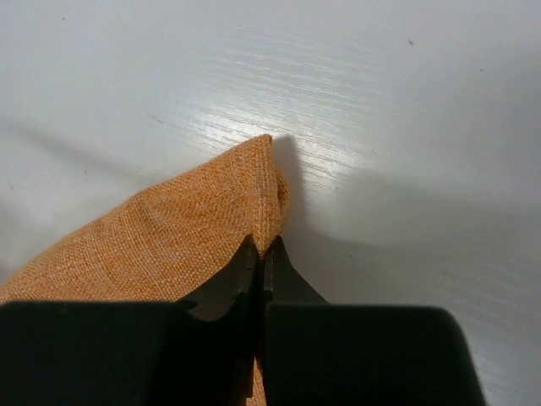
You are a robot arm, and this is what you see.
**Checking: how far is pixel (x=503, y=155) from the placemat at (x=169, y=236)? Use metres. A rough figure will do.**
about 0.14 m

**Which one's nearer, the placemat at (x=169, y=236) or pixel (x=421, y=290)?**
pixel (x=421, y=290)

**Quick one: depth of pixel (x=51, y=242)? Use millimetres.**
about 194 mm

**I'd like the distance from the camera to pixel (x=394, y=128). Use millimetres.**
about 124 mm

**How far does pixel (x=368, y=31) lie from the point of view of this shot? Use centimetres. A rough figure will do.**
about 12 cm

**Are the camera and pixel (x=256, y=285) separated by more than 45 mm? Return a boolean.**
true

